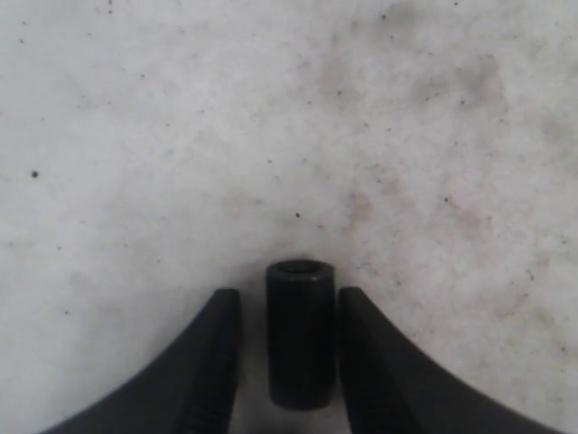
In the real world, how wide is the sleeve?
approx. 1.8 cm

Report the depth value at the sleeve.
approx. 10.9 cm

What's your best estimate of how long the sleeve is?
approx. 3.7 cm

